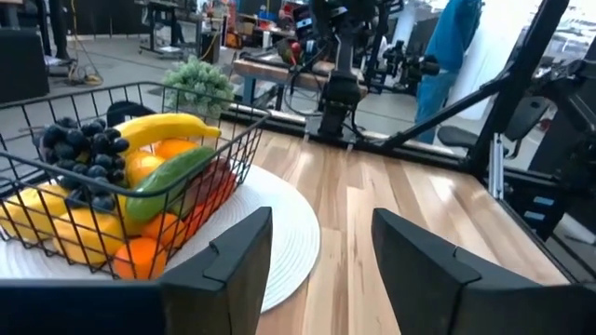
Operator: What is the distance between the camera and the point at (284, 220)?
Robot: Approx. 42.8 cm
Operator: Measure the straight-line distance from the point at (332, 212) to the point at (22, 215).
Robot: Approx. 36.9 cm
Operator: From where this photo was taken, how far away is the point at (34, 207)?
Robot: Approx. 29.2 cm
